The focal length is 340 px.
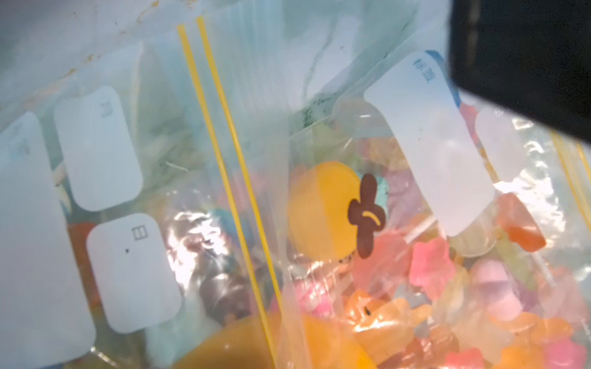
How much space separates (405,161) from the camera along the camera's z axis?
0.385 feet

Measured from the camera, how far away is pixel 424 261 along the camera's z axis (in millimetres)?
125

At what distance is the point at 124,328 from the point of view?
0.081 meters

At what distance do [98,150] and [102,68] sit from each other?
4.5 centimetres

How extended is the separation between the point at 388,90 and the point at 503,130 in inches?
2.00

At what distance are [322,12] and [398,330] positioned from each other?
11.2 cm

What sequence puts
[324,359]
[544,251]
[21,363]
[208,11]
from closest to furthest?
[21,363] → [324,359] → [208,11] → [544,251]

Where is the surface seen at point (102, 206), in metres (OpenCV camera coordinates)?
(-0.049, 0.005, 0.081)

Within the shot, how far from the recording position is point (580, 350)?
0.507ft

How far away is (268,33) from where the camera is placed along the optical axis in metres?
0.130

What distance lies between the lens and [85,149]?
8.1 centimetres

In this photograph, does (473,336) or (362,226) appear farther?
(473,336)

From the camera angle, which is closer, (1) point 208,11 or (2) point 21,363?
(2) point 21,363

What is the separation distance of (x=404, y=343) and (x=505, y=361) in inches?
2.06

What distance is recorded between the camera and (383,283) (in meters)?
0.114

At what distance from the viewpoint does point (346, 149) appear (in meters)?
0.115

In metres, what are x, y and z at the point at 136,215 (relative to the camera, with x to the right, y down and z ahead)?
(-0.041, 0.007, 0.084)
